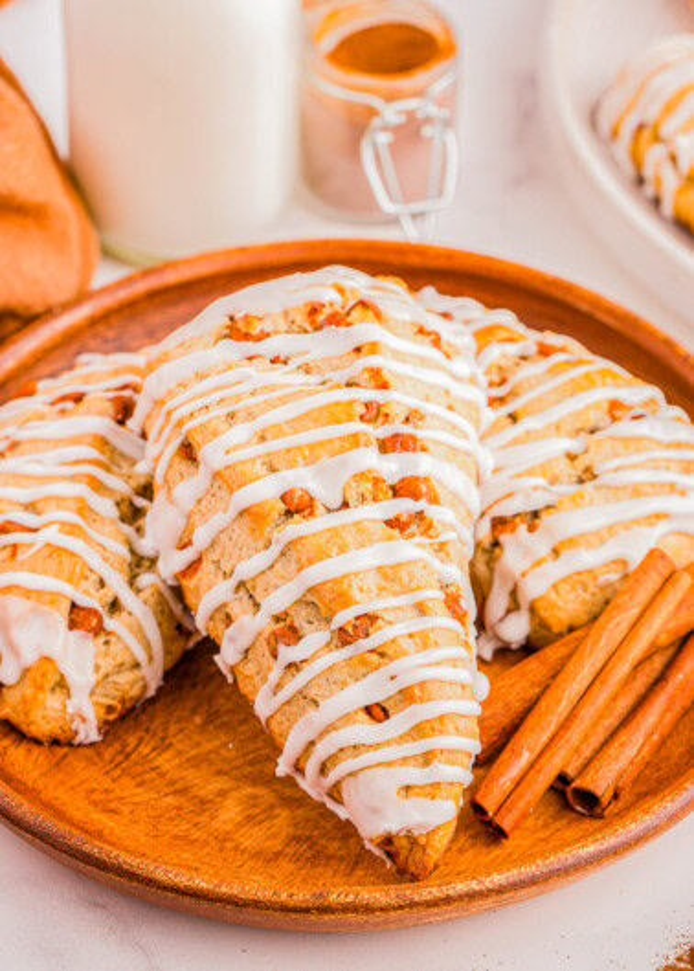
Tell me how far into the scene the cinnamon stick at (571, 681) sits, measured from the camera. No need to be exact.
38 cm
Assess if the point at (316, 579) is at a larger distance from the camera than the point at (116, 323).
Nope
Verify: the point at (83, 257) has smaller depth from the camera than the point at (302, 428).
Nope
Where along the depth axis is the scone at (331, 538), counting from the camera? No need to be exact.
36 cm
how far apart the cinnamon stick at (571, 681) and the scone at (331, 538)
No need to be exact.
6 cm
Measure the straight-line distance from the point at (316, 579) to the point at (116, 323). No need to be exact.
12 cm
